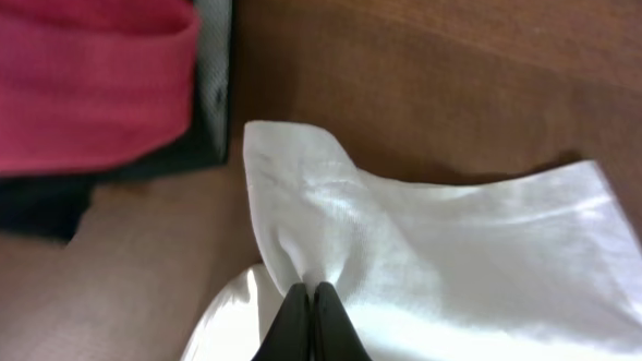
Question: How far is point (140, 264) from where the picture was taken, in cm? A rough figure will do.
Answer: 19 cm

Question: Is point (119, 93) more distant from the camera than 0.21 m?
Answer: No

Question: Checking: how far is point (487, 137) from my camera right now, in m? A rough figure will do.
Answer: 0.17 m

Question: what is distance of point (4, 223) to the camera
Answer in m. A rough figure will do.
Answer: 0.15 m

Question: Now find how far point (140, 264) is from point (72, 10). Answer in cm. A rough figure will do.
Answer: 14 cm

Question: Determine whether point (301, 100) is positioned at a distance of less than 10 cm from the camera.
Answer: No

